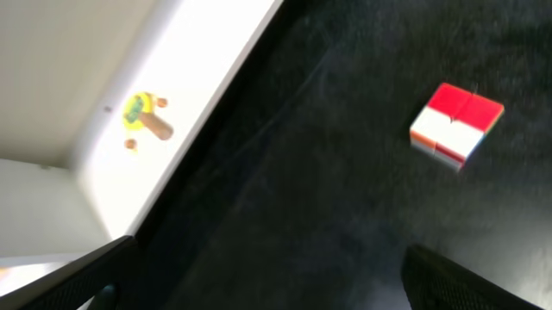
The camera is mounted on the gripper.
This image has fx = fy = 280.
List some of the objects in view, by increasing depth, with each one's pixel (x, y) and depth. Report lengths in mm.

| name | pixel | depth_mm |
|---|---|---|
| red and white cube | [455, 120] | 232 |
| white shelf | [199, 47] | 348 |
| yellow wooden toy | [139, 110] | 366 |

